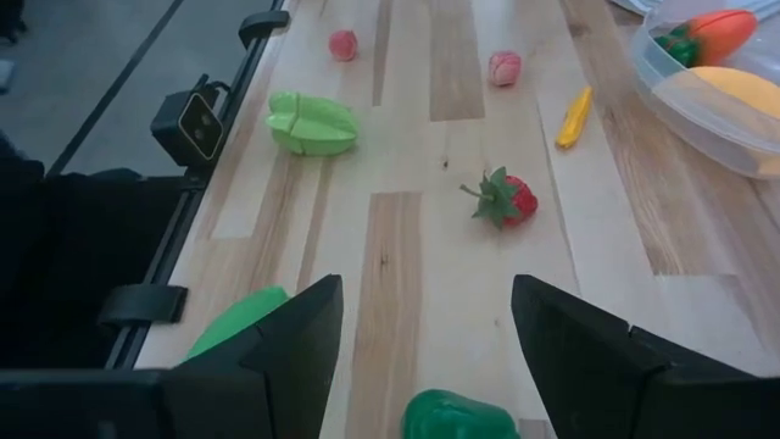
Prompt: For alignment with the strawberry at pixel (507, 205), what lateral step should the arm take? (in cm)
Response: Approximately 6.2 cm to the right.

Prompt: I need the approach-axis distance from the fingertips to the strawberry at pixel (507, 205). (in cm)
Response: 13.8 cm.

